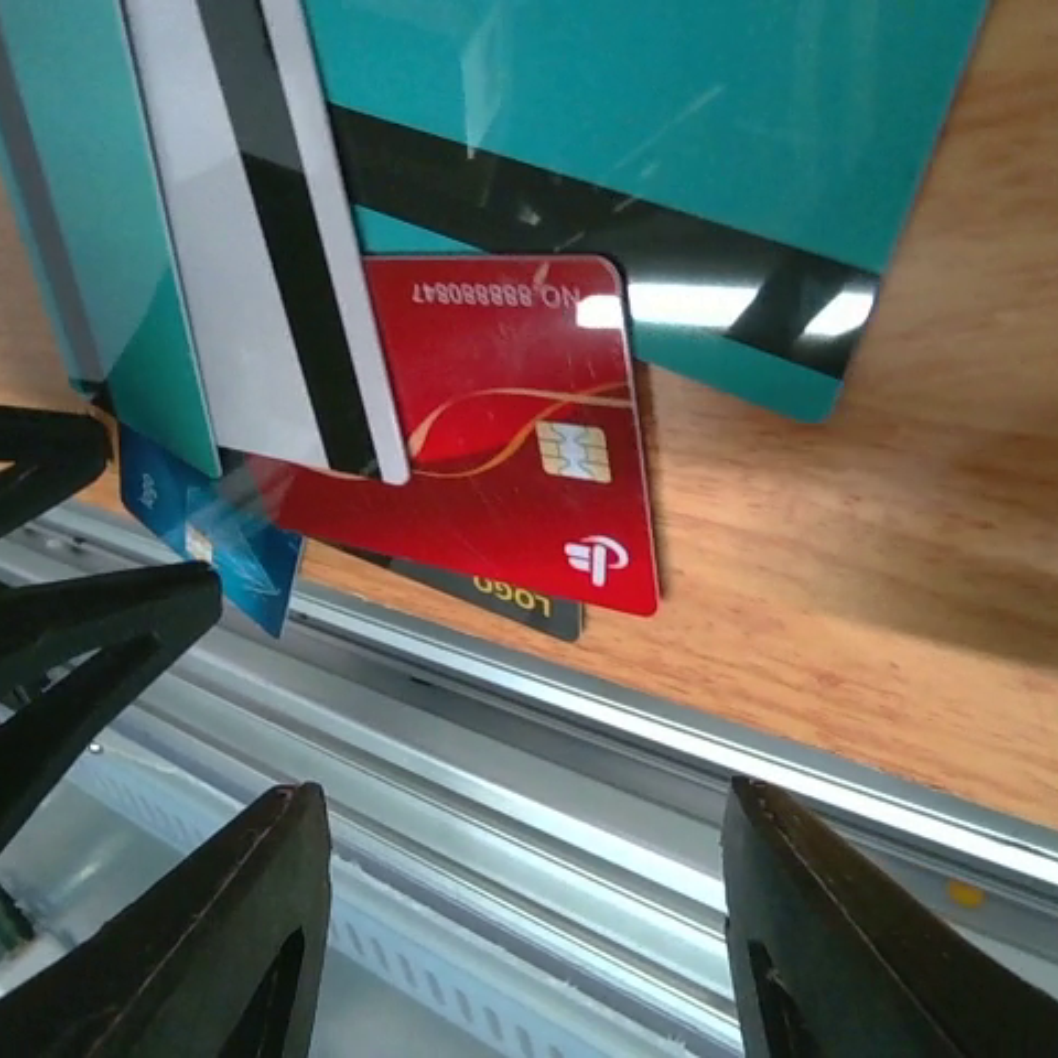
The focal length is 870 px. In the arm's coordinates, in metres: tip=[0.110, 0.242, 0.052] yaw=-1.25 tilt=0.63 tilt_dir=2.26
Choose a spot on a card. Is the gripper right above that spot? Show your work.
Card: at (523, 494)
Where the gripper would land: (702, 601)
Gap right in the image ≈ -0.030 m
Gap up in the image ≈ 0.008 m
Image right, in the arm's axes = (cos(yaw), sin(yaw)) = (cos(-1.25), sin(-1.25)) = (0.315, -0.949)
Image up, in the arm's axes = (-sin(yaw), cos(yaw)) = (0.949, 0.315)
Move = gap right × image right + gap up × image up = -0.030 × (0.315, -0.949) + 0.008 × (0.949, 0.315) = (-0.002, 0.031) m
Goal = tip + move = (0.110, 0.242) + (-0.002, 0.031) = (0.108, 0.273) m
Distance to move = √((-0.002)² + 0.031²) = 0.031 m
Lined up (within 0.02 m)? 0.031 ≥ 0.02, so no
